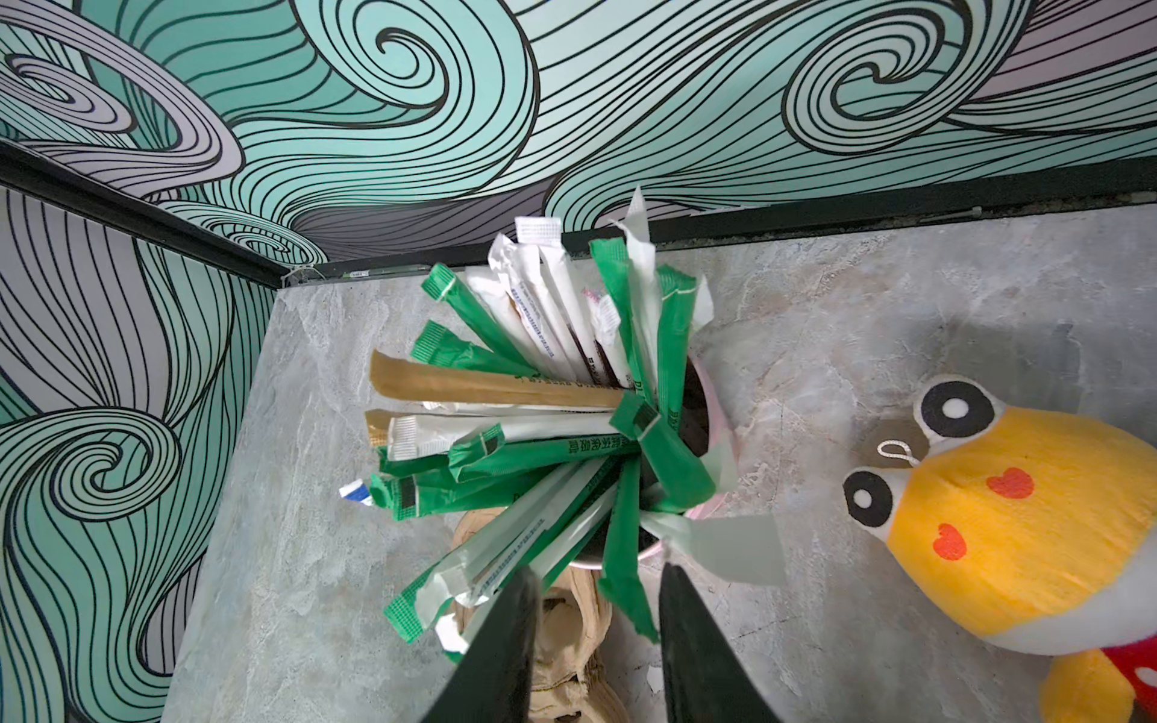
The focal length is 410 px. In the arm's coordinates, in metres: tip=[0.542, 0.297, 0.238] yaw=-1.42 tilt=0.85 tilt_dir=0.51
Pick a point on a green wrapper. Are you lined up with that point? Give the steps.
Green wrapper: pixel (443, 284)
Spot straight below the gripper: (600, 583)
Gap right in the image: about -0.055 m
Gap up in the image: about 0.085 m
Image right, in the arm's axes = (cos(yaw), sin(yaw)) = (cos(-1.42), sin(-1.42)) = (0.150, -0.989)
Image up, in the arm's axes = (-sin(yaw), cos(yaw)) = (0.989, 0.150)
Move = gap right * image right + gap up * image up = -0.055 * (0.150, -0.989) + 0.085 * (0.989, 0.150) = (0.076, 0.067) m
New position = tip + move = (0.542, 0.297) + (0.076, 0.067) = (0.618, 0.364) m
Length of the move = sqrt(0.076^2 + 0.067^2) = 0.101 m
Lined up (within 0.02 m)? 0.101 >= 0.02, so no
